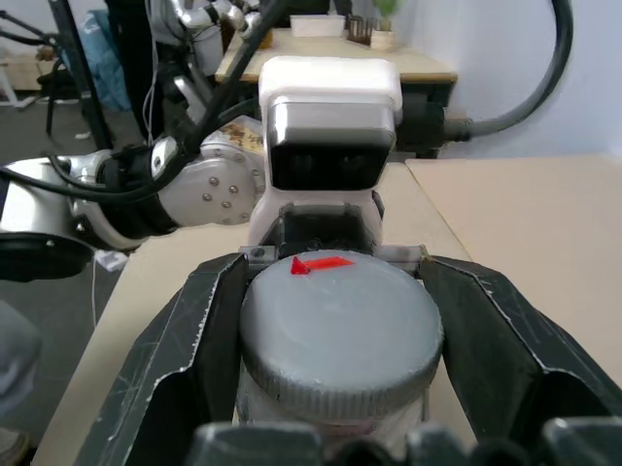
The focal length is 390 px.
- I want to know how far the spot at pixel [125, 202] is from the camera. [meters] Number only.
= 0.217
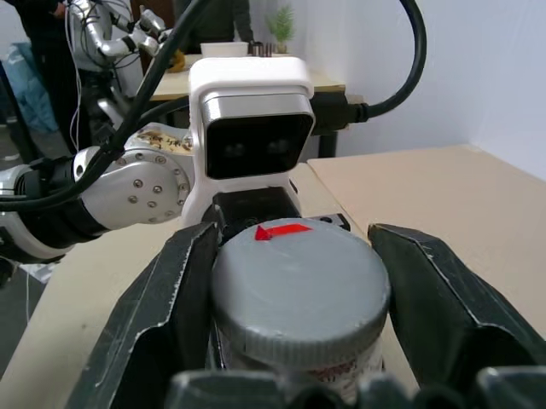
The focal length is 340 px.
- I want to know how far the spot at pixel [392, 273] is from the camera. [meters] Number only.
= 0.088
